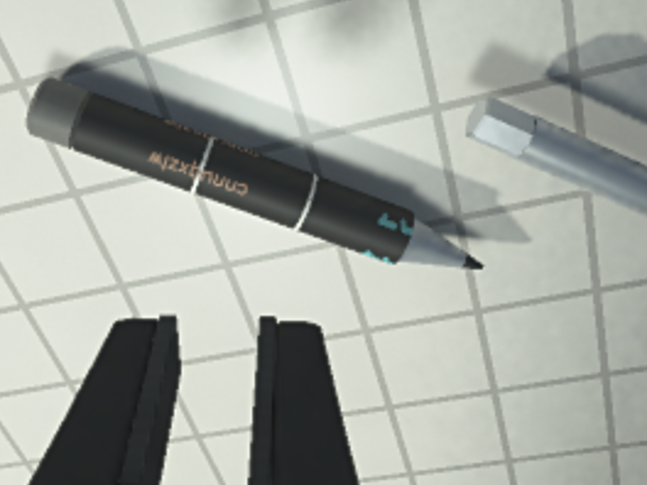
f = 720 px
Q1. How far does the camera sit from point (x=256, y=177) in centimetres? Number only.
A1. 14.8

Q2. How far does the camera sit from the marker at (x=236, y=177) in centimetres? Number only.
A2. 14.7

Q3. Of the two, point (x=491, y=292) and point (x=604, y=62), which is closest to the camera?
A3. point (x=604, y=62)

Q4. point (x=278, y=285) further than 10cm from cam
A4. Yes

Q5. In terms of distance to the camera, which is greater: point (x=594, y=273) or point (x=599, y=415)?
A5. point (x=599, y=415)

